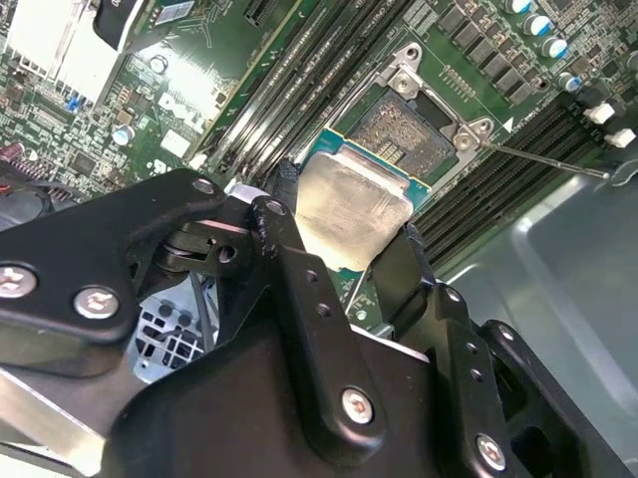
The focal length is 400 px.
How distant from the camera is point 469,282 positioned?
248 mm

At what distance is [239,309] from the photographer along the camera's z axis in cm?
9.9

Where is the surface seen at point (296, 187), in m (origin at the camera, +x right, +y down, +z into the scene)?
(-0.007, -0.017, 0.133)

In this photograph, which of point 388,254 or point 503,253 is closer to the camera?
point 388,254

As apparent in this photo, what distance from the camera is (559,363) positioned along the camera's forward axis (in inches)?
6.94

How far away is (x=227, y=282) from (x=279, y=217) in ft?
0.074

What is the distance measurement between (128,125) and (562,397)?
0.223m

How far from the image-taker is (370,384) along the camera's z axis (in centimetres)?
6.7

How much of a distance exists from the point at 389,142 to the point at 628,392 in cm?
15.0

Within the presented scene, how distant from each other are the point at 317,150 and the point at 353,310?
178 millimetres

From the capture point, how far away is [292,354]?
7.1 cm

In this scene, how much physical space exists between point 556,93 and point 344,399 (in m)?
0.204

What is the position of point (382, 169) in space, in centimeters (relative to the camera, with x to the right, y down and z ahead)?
(2.3, -2.3, 13.8)

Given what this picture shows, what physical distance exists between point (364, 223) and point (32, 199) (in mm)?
224

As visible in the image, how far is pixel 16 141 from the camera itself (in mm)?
219

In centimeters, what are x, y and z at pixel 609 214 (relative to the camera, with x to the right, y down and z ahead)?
(14.9, -1.2, 19.9)

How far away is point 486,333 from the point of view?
11.1cm

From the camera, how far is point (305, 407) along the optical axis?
6.2 cm

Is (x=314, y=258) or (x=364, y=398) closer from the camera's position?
(x=364, y=398)

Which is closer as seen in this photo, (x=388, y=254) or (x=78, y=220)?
(x=78, y=220)

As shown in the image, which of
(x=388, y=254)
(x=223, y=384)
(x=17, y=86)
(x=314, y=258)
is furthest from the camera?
(x=17, y=86)

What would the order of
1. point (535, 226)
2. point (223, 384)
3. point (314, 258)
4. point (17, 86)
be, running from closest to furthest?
point (223, 384) < point (314, 258) < point (17, 86) < point (535, 226)

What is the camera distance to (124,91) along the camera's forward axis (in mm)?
202
